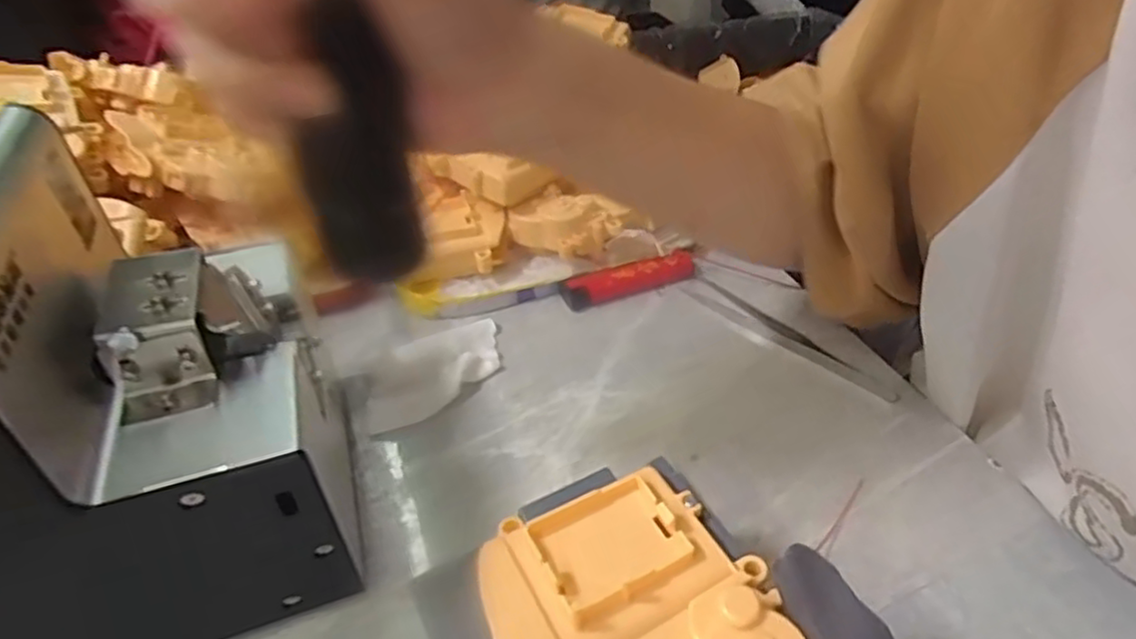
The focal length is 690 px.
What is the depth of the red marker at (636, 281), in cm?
40.3
